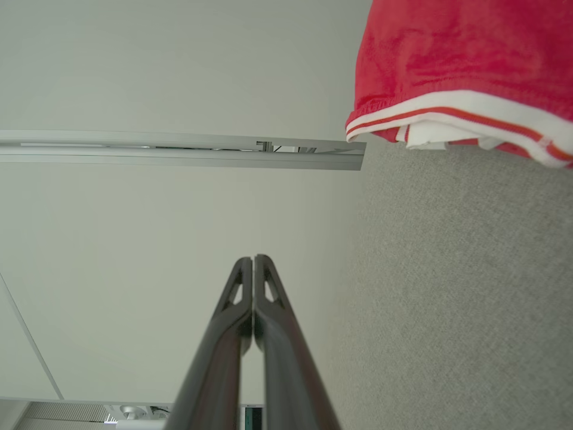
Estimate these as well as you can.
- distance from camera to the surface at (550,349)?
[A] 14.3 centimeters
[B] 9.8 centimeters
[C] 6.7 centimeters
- [A] 14.3 centimeters
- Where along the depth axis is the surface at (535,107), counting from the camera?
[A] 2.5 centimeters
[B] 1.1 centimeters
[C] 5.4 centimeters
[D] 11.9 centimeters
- [D] 11.9 centimeters
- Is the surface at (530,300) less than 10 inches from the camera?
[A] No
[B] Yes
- [B] Yes
